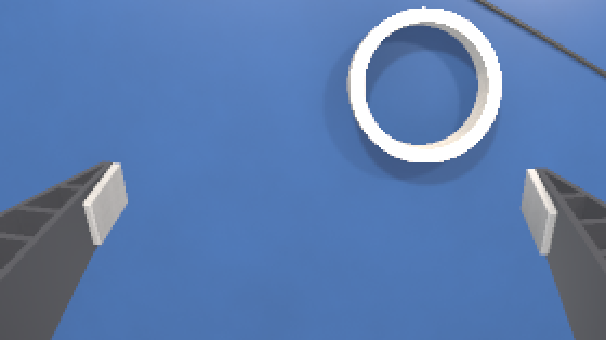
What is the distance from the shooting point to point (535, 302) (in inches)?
15.07

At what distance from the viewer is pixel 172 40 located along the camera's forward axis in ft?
1.173

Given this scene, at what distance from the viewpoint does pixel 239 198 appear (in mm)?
372

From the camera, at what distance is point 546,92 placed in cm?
36.0

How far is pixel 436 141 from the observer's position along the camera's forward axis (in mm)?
366

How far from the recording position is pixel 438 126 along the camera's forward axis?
364mm

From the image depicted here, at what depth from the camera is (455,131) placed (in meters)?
0.365

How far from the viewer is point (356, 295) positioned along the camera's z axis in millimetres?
382

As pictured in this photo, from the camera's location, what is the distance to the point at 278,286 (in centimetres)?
38.1
